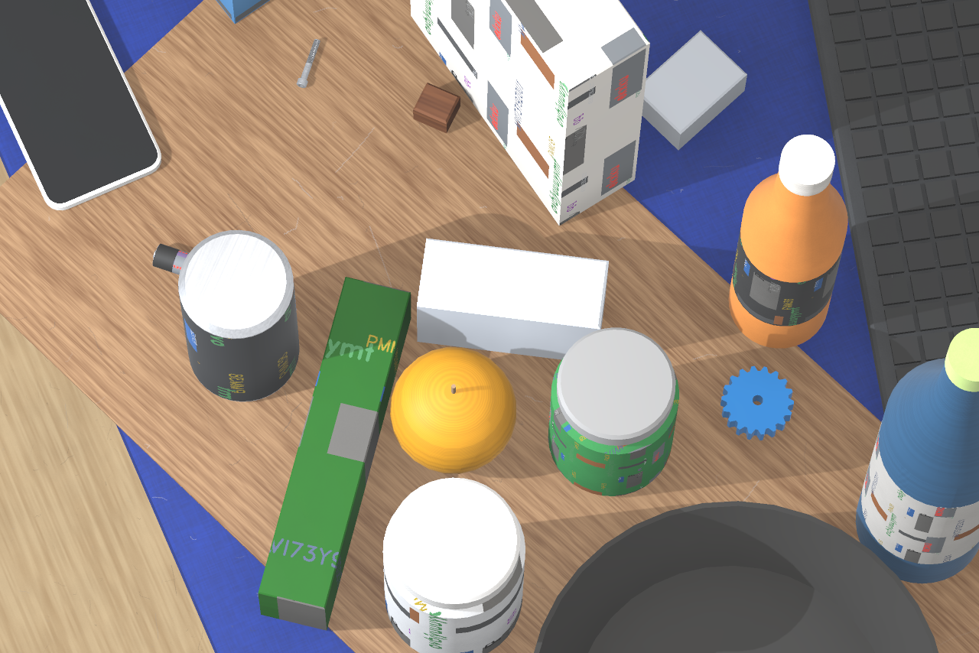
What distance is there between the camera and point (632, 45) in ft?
8.420

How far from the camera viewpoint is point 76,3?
2.793 meters

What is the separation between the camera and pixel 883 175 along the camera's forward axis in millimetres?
2754

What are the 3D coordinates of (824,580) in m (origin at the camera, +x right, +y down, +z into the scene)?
(0.195, 0.148, 2.672)

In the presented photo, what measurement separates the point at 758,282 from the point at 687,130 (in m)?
0.150

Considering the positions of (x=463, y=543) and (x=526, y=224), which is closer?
(x=463, y=543)

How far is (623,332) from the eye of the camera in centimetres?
262.2

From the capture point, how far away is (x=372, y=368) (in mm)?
2677

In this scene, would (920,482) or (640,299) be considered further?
(640,299)

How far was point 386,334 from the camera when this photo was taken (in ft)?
8.805

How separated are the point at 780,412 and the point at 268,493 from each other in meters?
0.306

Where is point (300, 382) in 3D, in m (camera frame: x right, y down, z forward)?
(-0.112, 0.033, 2.722)

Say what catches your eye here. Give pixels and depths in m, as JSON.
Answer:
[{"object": "jar", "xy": [453, 568], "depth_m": 2.562}, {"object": "can", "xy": [239, 315], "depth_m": 2.607}]

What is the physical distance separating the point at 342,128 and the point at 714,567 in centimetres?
35.5

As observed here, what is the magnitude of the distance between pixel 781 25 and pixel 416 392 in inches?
13.69

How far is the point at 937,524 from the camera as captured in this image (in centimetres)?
257.4

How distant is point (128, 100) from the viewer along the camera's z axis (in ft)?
9.096
